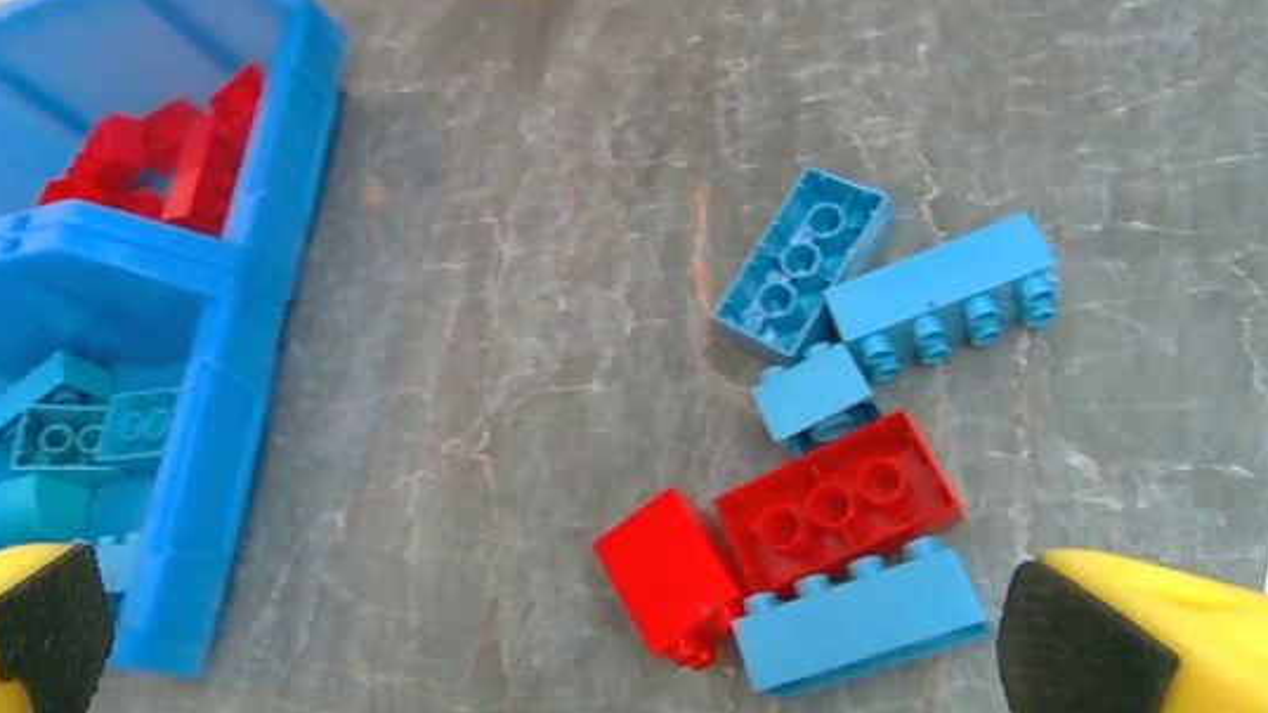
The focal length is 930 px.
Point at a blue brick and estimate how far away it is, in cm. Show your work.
Position in the image: (858, 622)
Edges: (739, 654), (971, 583)
Apparent size = √((971 - 739)² + (654 - 583)²) = 243 px
Physical size ≈ 6.4 cm
Depth = focal length · physical size / apparent size = 930 · 6.4 / 243 = 24.5 cm
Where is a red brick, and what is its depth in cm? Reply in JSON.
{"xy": [839, 496], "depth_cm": 27.3}
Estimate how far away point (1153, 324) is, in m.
0.273
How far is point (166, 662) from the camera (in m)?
0.331
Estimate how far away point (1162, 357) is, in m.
0.268
